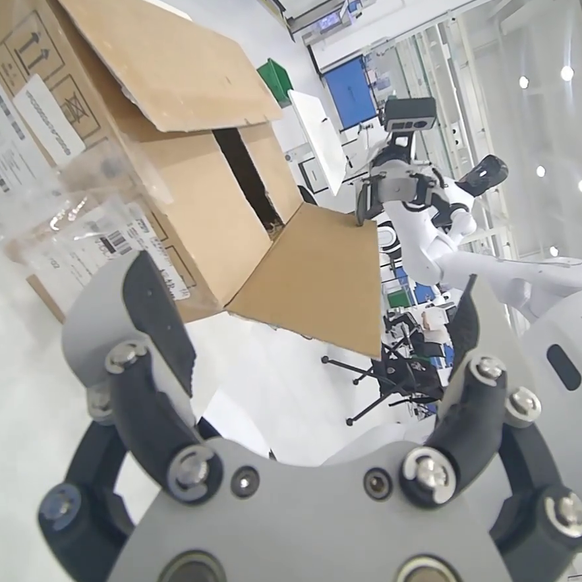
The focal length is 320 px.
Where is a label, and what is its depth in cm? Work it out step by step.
Location: (36, 105)
Opposite edges: (24, 85), (71, 159)
Apparent span = √((71 − 24)² + (159 − 85)²) = 88 px
True span ≈ 5.0 cm
Distance from the camera = focal length × true span ÷ apparent span = 320 × 5.0 ÷ 88 = 18.2 cm
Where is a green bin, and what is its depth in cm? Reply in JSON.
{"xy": [277, 78], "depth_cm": 188.4}
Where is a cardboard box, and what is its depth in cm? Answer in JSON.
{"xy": [80, 93], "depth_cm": 17.7}
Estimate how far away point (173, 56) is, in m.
0.236
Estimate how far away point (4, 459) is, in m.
0.205
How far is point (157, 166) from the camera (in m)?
0.208
